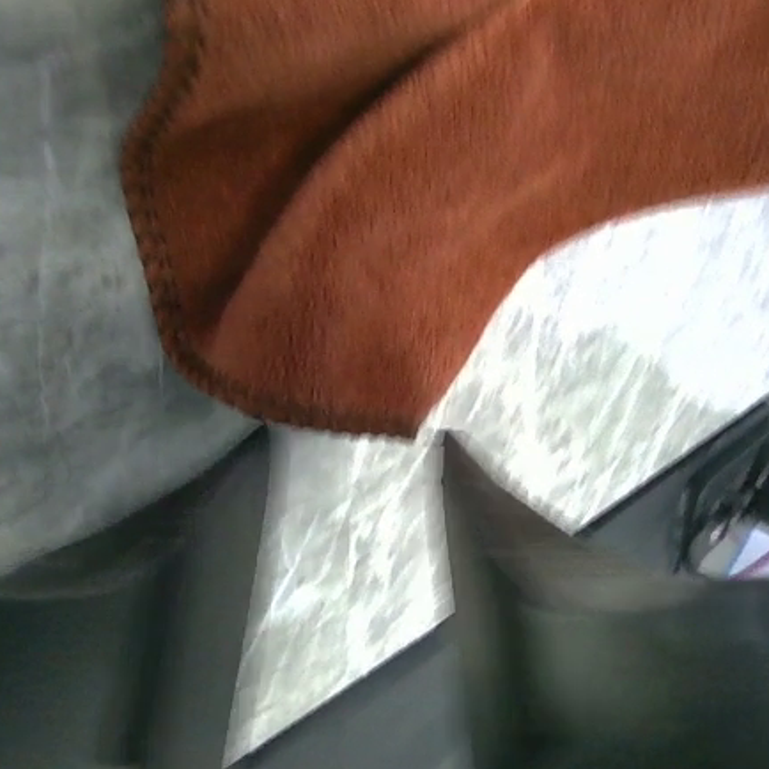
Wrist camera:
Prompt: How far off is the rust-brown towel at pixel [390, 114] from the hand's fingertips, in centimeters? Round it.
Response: 7 cm.

